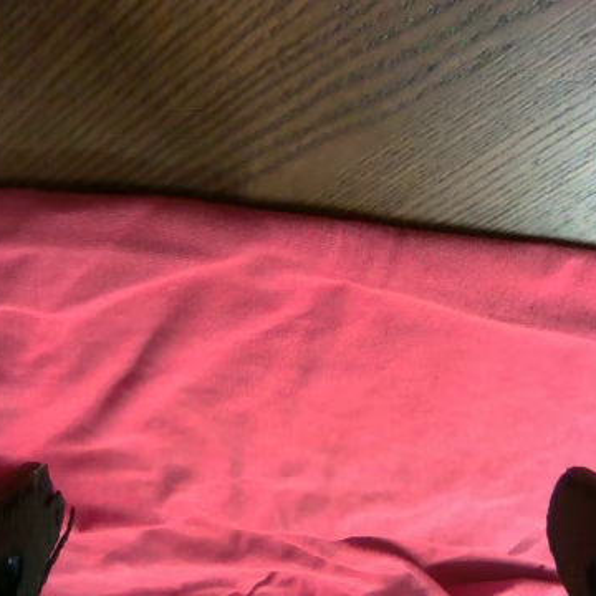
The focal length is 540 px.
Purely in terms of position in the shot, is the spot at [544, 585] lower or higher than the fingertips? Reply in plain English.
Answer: In the shot, the spot at [544, 585] appears lower than the fingertips.
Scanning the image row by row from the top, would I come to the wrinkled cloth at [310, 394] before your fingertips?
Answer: Yes.
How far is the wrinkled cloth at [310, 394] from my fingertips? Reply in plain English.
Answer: 4.0 inches, roughly.
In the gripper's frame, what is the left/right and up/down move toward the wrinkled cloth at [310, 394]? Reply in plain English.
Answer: It's 0.1 inches right and 1.7 inches down in the gripper's frame.
